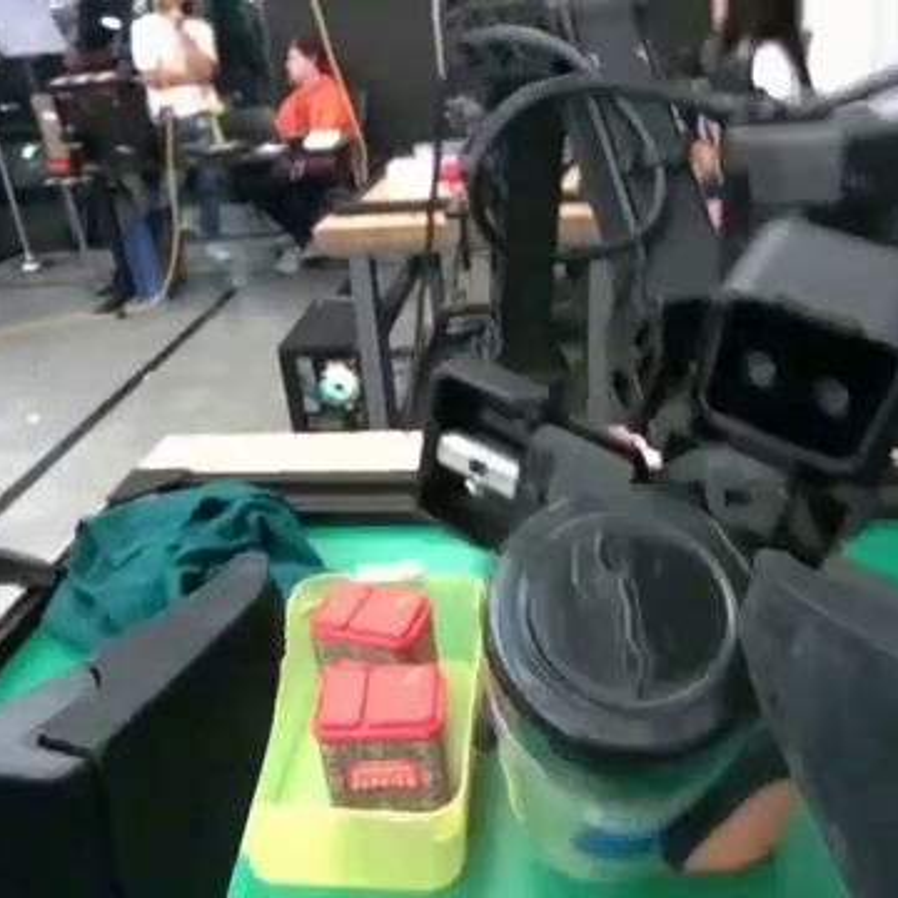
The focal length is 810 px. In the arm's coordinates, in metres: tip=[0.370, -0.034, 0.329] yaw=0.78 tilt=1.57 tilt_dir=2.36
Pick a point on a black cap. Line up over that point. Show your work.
Black cap: at (609, 627)
Spot straight below the gripper: (516, 725)
Offset right in the picture ~ 0.015 m
Offset up in the picture ~ 0.011 m
Picture right, in the arm's axes = (cos(yaw), sin(yaw)) = (cos(0.78), sin(0.78)) = (0.711, 0.703)
Picture up, in the arm's axes = (-sin(yaw), cos(yaw)) = (-0.703, 0.711)
Move = offset right * picture right + offset up * picture up = 0.015 * (0.711, 0.703) + 0.011 * (-0.703, 0.711) = (0.003, 0.018) m
New position = tip + move = (0.370, -0.034) + (0.003, 0.018) = (0.373, -0.016) m
Length of the move = sqrt(0.003**2 + 0.018**2) = 0.018 m
Lined up before the move (within 0.02 m)? 0.018 < 0.02, so yes
